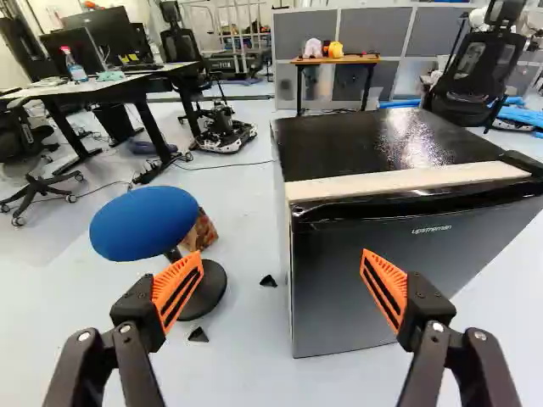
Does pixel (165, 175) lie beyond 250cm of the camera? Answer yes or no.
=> No
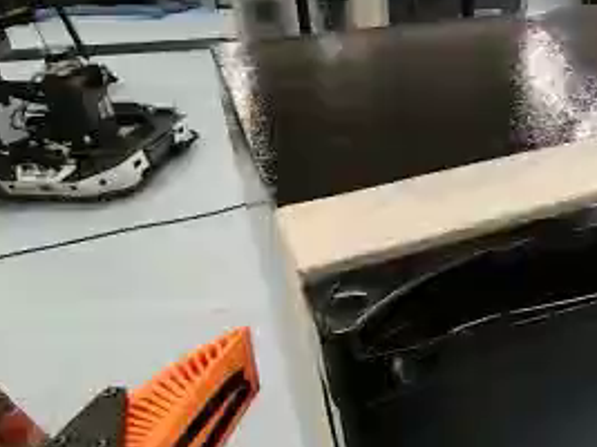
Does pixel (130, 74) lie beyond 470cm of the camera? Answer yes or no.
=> No
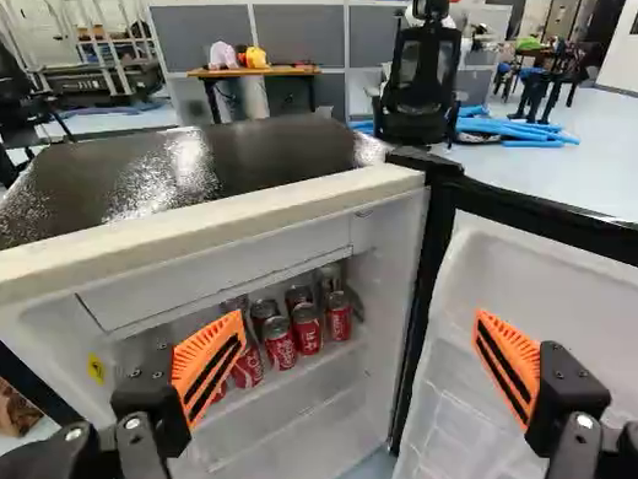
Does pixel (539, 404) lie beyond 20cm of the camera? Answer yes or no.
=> No
